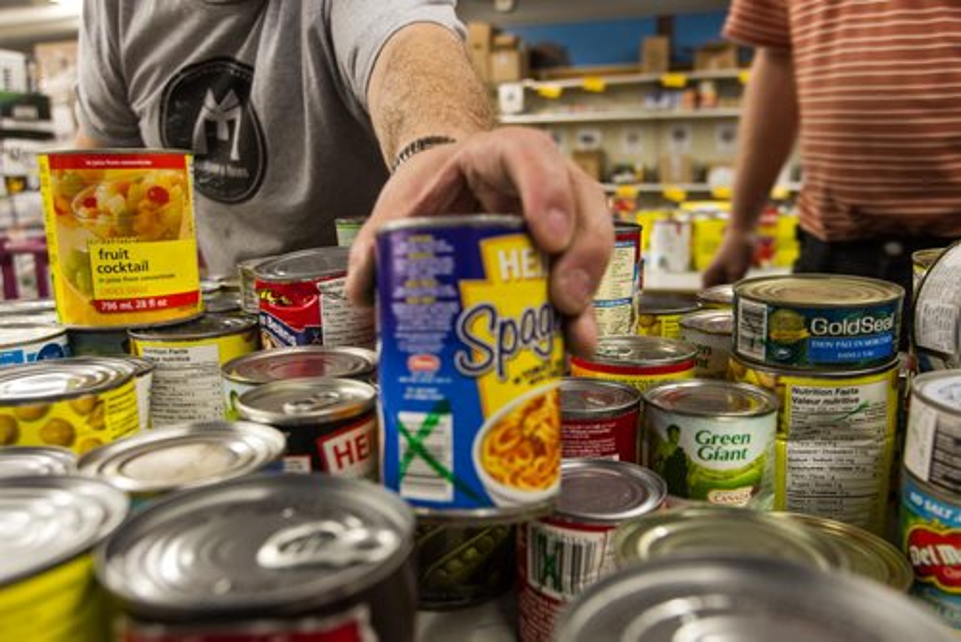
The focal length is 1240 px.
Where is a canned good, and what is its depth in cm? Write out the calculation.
Location: (469, 366)
Edges: (454, 216), (485, 516)
Size in pixels = √((485 − 454)² + (516 − 216)²) = 302 px
True size ≈ 11.1 cm
Depth = focal length × true size ÷ size in pixels = 1240 × 11.1 ÷ 302 = 45.6 cm
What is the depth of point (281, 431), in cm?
49.1
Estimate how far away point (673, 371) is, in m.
0.596
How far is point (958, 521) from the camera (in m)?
0.473
